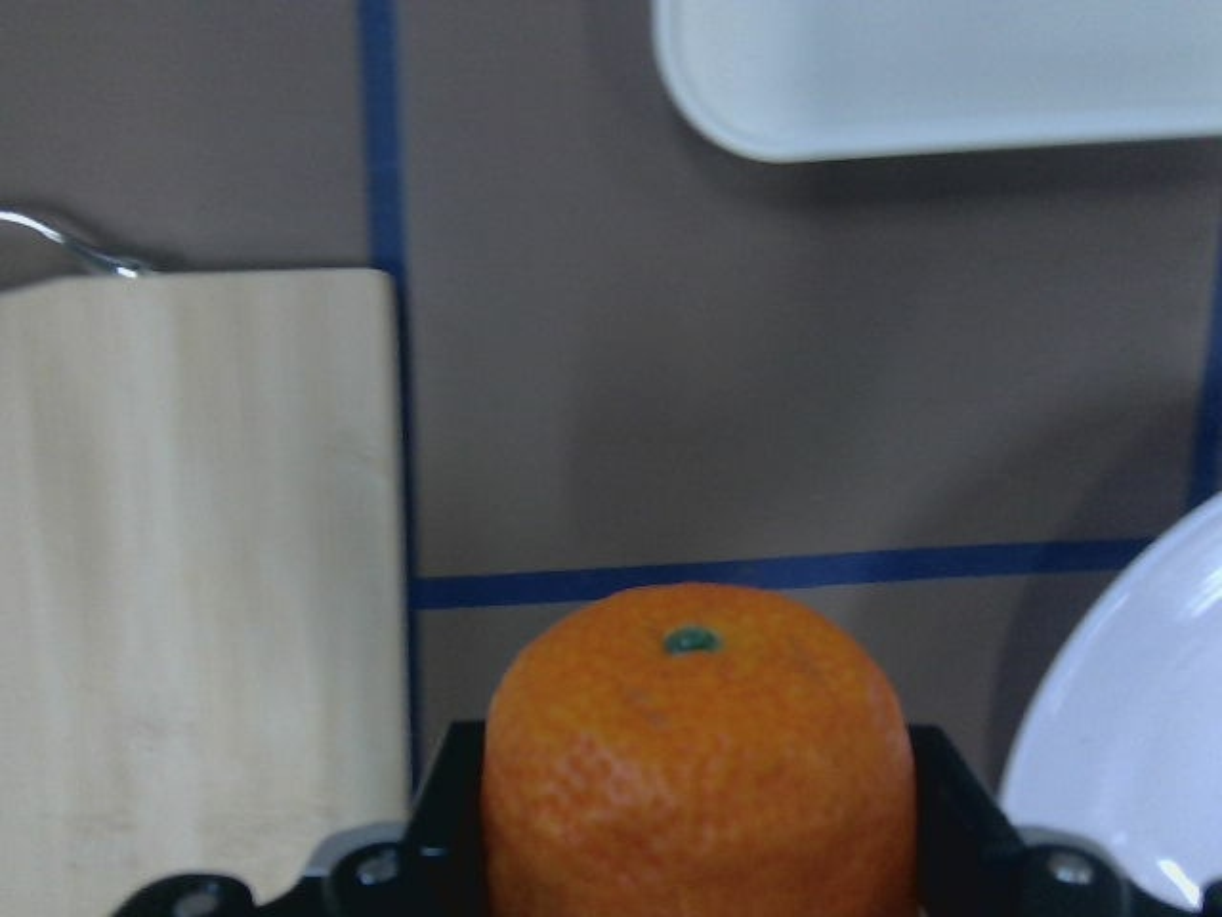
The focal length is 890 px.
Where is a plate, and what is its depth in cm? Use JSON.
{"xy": [1114, 765], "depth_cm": 25.3}
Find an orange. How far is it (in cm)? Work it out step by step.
Pixel: (697, 753)
Edges: (485, 750), (909, 750)
Size in the image = 909 - 485 = 424 px
Physical size ≈ 6.6 cm
Depth = focal length · physical size / size in the image = 890 · 6.6 / 424 = 13.9 cm
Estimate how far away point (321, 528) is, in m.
0.24
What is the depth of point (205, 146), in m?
0.23
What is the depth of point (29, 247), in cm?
23.1
